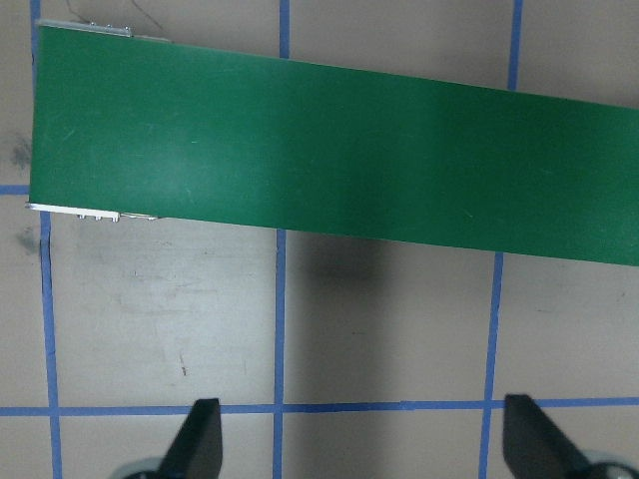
What's the depth to the surface at [338, 254]?
Answer: 50.0 centimetres
how far away is the surface at [124, 400] from the surface at [443, 268]
Answer: 37.8 centimetres
Is the surface at [170, 267] more distant from the camera than 20 centimetres?
Answer: yep
Say the depth of the surface at [116, 327].
Answer: 49.0 centimetres
